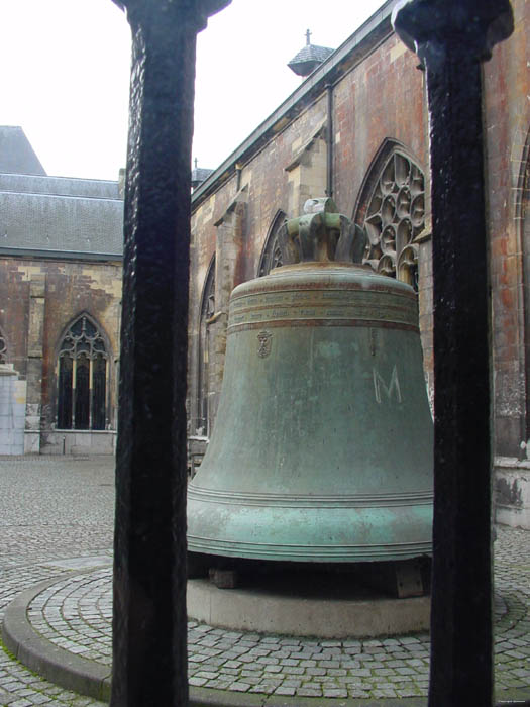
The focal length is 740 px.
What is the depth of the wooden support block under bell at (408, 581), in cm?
316.8
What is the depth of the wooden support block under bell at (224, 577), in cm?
328.5
